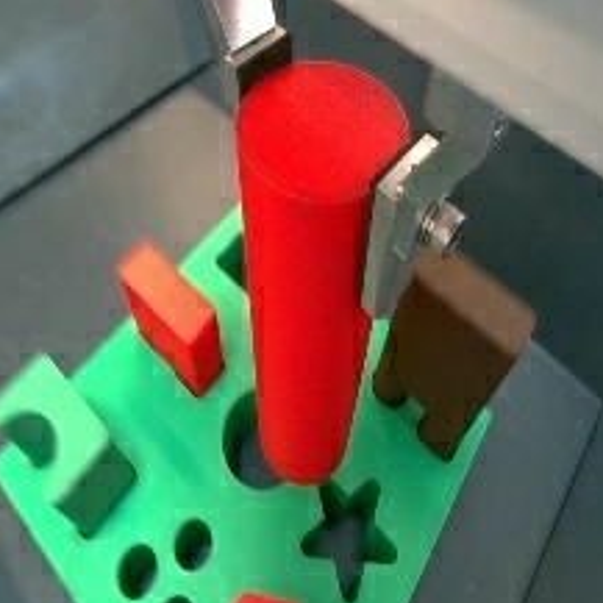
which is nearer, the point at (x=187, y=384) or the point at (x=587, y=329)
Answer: the point at (x=187, y=384)
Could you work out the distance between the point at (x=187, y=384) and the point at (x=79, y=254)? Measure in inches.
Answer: 7.2in
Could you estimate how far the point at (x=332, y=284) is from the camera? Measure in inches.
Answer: 5.3in
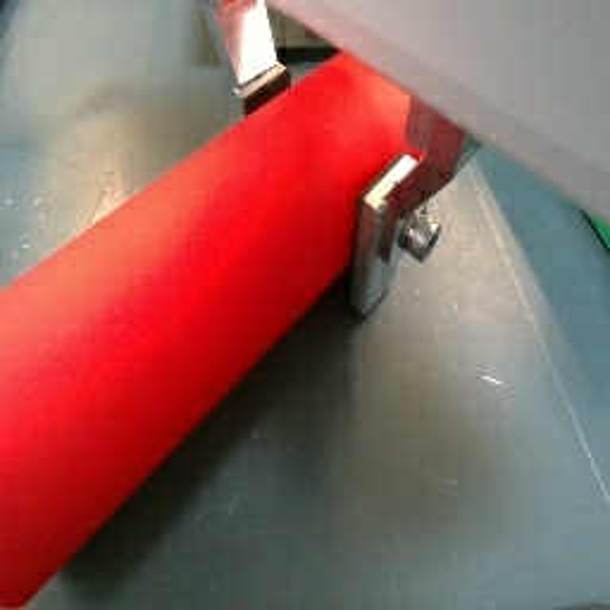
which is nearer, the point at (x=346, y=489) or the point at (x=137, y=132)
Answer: the point at (x=346, y=489)
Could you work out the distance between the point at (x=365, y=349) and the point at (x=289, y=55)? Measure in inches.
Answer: 5.6in
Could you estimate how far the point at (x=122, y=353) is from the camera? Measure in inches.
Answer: 3.7in
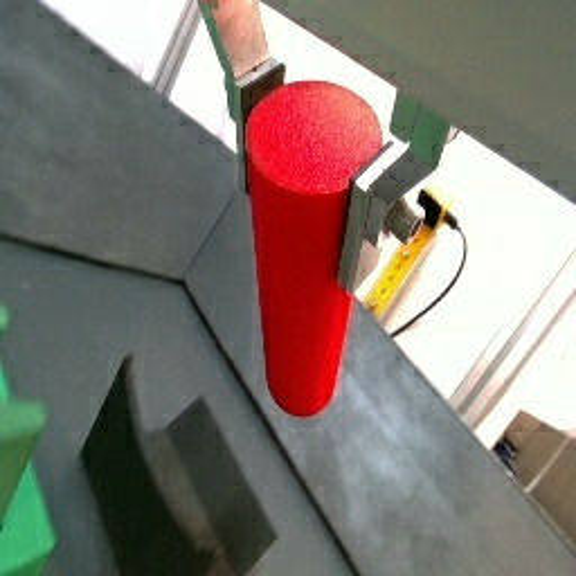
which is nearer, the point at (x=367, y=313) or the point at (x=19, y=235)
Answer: the point at (x=19, y=235)
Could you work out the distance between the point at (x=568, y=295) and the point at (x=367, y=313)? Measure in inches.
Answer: 10.1in
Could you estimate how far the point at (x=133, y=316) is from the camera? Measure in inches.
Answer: 16.6in
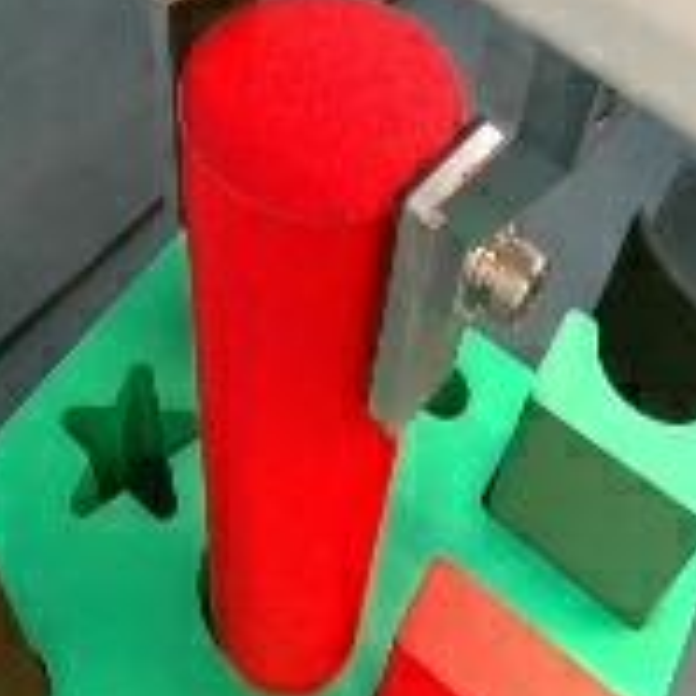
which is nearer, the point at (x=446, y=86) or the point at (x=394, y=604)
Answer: the point at (x=446, y=86)
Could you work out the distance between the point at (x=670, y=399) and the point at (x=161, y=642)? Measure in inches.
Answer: 9.6in
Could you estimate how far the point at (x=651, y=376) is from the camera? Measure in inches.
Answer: 13.8in
